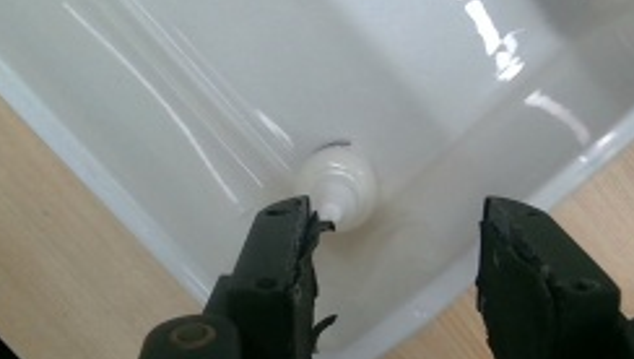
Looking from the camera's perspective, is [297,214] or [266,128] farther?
[266,128]

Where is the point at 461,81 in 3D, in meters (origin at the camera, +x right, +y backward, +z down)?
(0.063, -0.246, -0.042)

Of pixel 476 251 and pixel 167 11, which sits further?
pixel 167 11

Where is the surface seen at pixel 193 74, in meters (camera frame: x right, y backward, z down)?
(-0.054, -0.258, -0.046)

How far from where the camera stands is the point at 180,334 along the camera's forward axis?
7.2 cm

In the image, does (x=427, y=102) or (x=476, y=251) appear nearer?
(x=476, y=251)

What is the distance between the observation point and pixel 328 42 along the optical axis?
0.821 feet

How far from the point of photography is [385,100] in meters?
0.250

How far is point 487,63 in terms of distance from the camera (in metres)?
0.243

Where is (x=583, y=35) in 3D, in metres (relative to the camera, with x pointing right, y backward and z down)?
(0.111, -0.232, -0.060)

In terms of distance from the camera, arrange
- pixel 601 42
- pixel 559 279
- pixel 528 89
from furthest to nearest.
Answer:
pixel 528 89 > pixel 601 42 > pixel 559 279

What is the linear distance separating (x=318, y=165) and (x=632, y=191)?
0.479 ft

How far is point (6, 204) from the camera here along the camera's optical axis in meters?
0.278

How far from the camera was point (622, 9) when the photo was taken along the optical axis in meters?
0.213

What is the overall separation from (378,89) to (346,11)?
36mm

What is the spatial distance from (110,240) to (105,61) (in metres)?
0.083

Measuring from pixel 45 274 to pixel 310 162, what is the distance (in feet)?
0.514

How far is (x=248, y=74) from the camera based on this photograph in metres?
0.255

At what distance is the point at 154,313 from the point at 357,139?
130 millimetres

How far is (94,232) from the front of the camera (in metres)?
0.274

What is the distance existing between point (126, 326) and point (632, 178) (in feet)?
0.812

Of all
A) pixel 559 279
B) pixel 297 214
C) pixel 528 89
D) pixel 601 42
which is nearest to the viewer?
pixel 559 279

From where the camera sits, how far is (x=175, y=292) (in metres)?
0.274
